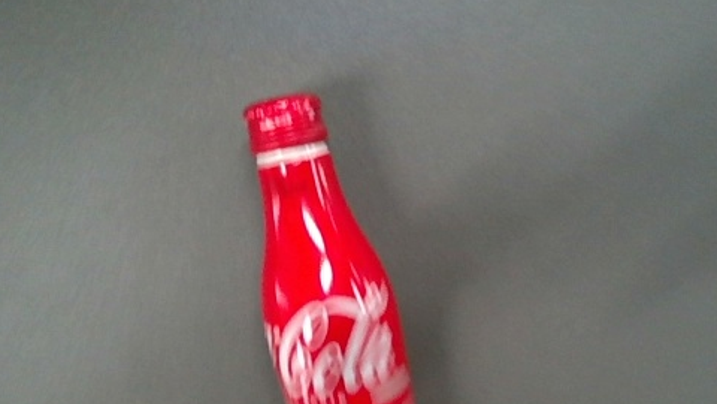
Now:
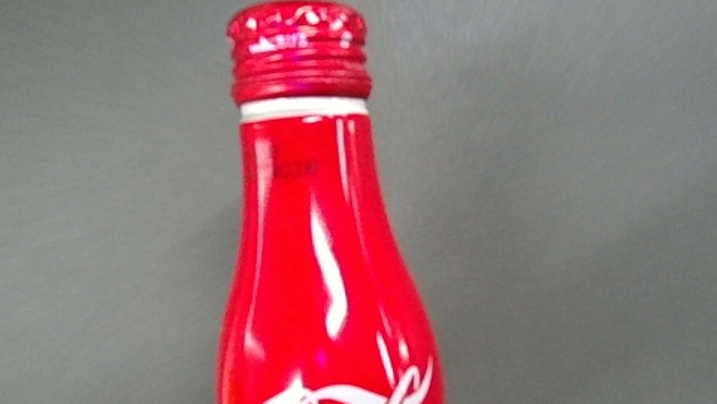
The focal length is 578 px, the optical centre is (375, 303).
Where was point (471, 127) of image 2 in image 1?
[380, 136]
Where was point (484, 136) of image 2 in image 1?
[395, 143]
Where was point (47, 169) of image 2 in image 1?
out of view
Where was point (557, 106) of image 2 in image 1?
[464, 101]
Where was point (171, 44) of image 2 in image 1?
[82, 103]
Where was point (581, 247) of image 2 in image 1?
[507, 234]
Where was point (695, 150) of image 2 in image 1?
[612, 122]
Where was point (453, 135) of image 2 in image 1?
[364, 146]
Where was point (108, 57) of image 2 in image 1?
[28, 125]
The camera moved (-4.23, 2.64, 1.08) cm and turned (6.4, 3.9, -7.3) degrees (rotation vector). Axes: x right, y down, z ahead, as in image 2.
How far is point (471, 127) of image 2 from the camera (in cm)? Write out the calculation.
Match in image 1: (380, 136)
Lens distortion: small
Without the rotation = (380, 136) rotated by (-6.4, -3.9, 7.3) degrees = (358, 203)
Shift in x = 358 - 471 = -113 px
Pixels from centre = 358 - 375 = -17 px
Depth = (focal length * move right - pixels from centre * move ahead) / shift = (578 * (-4.23) - (-17) * 1.08) / (-113) = (-2444.94 - (-18.36)) / (-113) = -2426.58 / (-113) = 21.5 cm
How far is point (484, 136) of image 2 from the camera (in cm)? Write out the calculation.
Match in image 1: (395, 143)
Lens distortion: small
Without the rotation = (395, 143) rotated by (-6.4, -3.9, 7.3) degrees = (371, 212)
Shift in x = 371 - 484 = -113 px
Pixels from centre = 371 - 375 = -4 px
Depth = (focal length * move right - pixels from centre * move ahead) / shift = (578 * (-4.23) - (-4) * 1.08) / (-113) = (-2444.94 - (-4.32)) / (-113) = -2440.62 / (-113) = 21.6 cm
